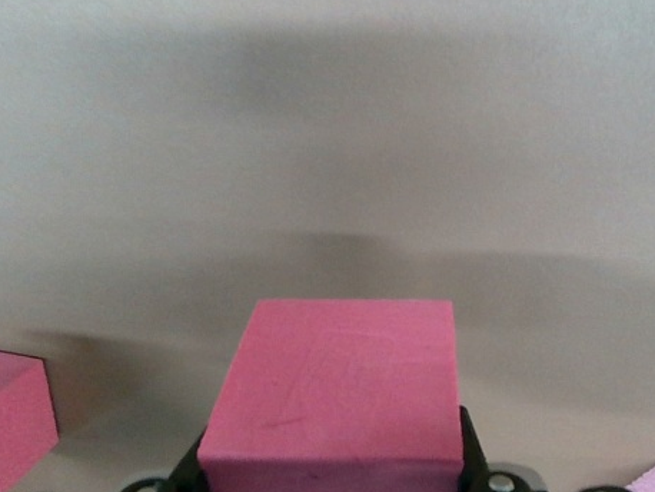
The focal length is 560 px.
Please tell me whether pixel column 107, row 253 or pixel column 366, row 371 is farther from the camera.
pixel column 107, row 253
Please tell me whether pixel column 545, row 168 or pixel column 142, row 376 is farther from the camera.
pixel column 142, row 376
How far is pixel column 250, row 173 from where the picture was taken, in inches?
9.7
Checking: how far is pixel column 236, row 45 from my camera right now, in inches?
8.8
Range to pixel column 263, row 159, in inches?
9.5
